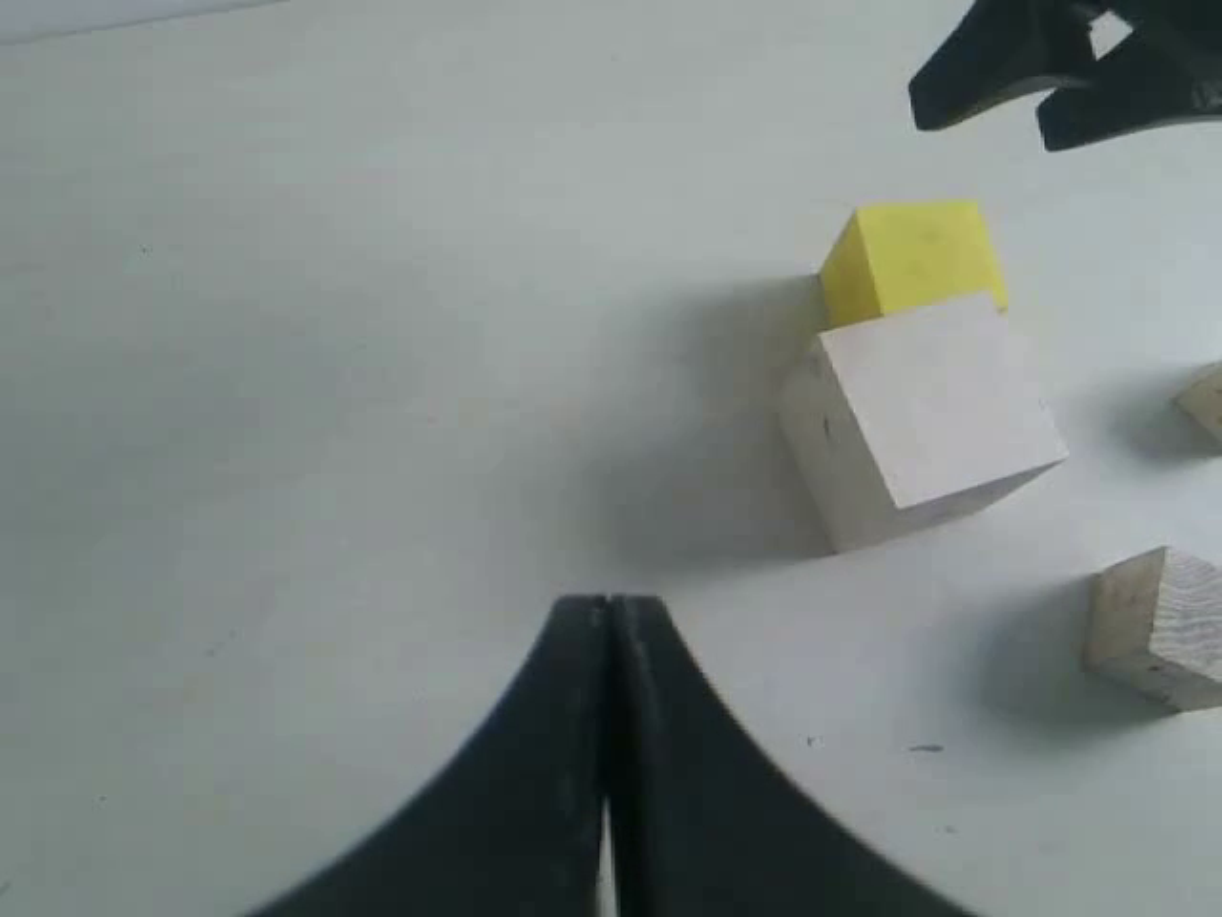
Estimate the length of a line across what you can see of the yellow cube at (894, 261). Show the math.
True size: about 7.9 cm
Endpoints: (824, 268), (993, 252)
Size in the image = sqrt((993 - 824)^2 + (268 - 252)^2) = 170 px
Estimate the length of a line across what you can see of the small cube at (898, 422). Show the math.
True size: about 10.6 cm
Endpoints: (800, 463), (1026, 369)
Size in the image = sqrt((1026 - 800)^2 + (463 - 369)^2) = 245 px
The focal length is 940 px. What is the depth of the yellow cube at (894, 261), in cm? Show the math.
Distance from the camera = focal length * true size / size in the image = 940 * 7.9 / 170 = 43.7 cm
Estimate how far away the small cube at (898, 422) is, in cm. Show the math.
Distance from the camera = focal length * true size / size in the image = 940 * 10.6 / 245 = 40.7 cm
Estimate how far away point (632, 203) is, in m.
0.51
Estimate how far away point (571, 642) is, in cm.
10.1
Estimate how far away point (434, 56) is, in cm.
53.9
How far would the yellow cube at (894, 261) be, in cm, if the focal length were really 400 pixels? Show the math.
Distance from the camera = focal length * true size / size in the image = 400 * 7.9 / 170 = 18.6 cm
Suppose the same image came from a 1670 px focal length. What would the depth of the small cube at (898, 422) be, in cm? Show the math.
Distance from the camera = focal length * true size / size in the image = 1670 * 10.6 / 245 = 72.3 cm
